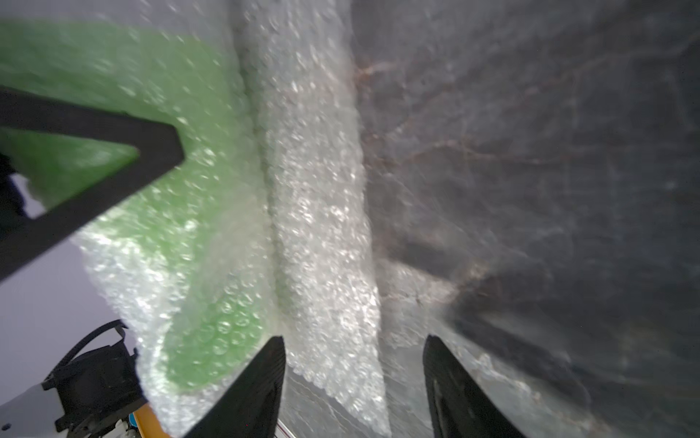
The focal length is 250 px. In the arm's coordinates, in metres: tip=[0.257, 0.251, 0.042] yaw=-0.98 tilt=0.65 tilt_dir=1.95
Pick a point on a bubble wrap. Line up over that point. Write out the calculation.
Bubble wrap: pixel (322, 228)
Going straight down, the gripper lands at: (393, 304)
Gap right in the picture ~ -0.046 m
Gap up in the picture ~ 0.026 m
Picture right, in the arm's axes = (cos(yaw), sin(yaw)) = (cos(-0.98), sin(-0.98)) = (0.557, -0.830)
Picture up, in the arm's axes = (-sin(yaw), cos(yaw)) = (0.830, 0.557)
Move = gap right * picture right + gap up * picture up = -0.046 * (0.557, -0.830) + 0.026 * (0.830, 0.557) = (-0.004, 0.053) m
Goal = tip + move = (0.257, 0.251) + (-0.004, 0.053) = (0.253, 0.304) m
Distance to move = sqrt((-0.004)**2 + 0.053**2) = 0.053 m
Lined up before moving (within 0.02 m)? 0.053 >= 0.02, so no
